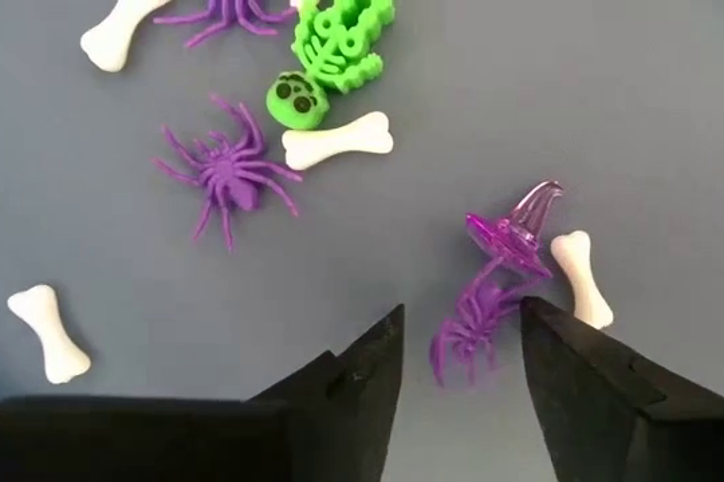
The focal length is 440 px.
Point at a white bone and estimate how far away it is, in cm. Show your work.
Location: (31, 303)
Edges: (26, 290), (73, 376)
Size in the image = √((73 - 26)² + (376 - 290)²) = 98 px
Actual size ≈ 2.4 cm
Depth = focal length × actual size / size in the image = 440 × 2.4 / 98 = 10.8 cm
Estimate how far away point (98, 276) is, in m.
0.11
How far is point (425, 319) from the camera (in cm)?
10.8
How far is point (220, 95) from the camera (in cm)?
10.1
